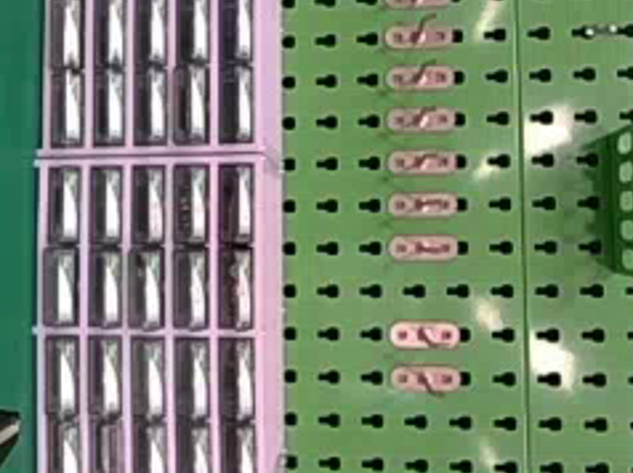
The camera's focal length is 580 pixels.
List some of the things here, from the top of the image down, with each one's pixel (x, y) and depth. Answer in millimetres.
- pink pegboard hook: [408, 336]; 663 mm
- pink pegboard hook: [429, 381]; 658 mm

